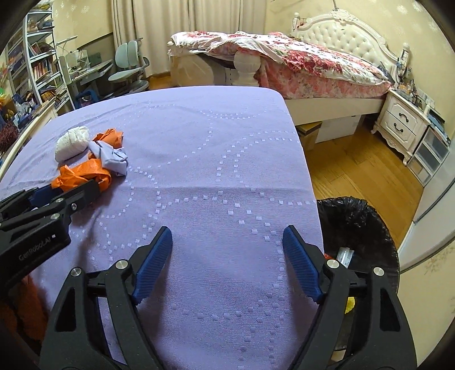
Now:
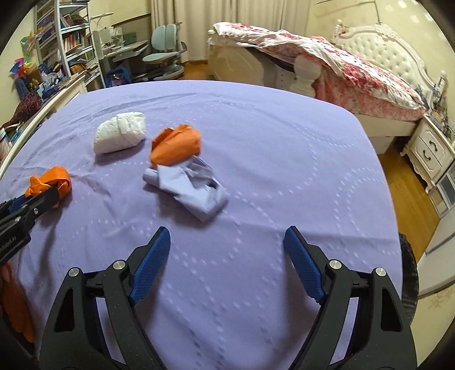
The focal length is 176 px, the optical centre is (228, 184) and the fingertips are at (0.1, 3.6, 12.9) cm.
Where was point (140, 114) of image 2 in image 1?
[84, 127]
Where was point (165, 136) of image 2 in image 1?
[97, 139]
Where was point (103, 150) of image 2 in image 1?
[62, 159]
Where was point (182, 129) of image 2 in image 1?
[108, 132]
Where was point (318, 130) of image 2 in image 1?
[224, 110]
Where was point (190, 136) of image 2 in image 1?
[113, 136]
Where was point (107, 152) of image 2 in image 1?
[65, 159]
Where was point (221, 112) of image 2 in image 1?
[146, 115]
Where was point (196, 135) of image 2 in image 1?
[117, 135]
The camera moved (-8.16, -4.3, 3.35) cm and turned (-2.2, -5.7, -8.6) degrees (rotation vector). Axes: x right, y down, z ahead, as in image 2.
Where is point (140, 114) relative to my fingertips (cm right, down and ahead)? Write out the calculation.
In image 1: (84, 127)
Lens distortion: too large to triangulate
Depth ≈ 16.9 cm
Right of the camera ≈ -9.8 cm
Down from the camera ≈ -7.8 cm
Offset = (right, down, depth) − fingertips = (-9.8, -7.8, 16.9) − (0.1, 3.6, 12.9) = (-9.9, -11.4, 4.0) cm
Between the fingers? no
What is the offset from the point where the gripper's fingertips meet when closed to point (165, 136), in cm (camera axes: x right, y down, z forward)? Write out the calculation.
In image 1: (97, 139)
Lens distortion: too large to triangulate
Depth ≈ 16.1 cm
Right of the camera ≈ -6.2 cm
Down from the camera ≈ -4.7 cm
Offset = (right, down, depth) − fingertips = (-6.2, -4.7, 16.1) − (0.1, 3.6, 12.9) = (-6.3, -8.3, 3.2) cm
Between the fingers? no
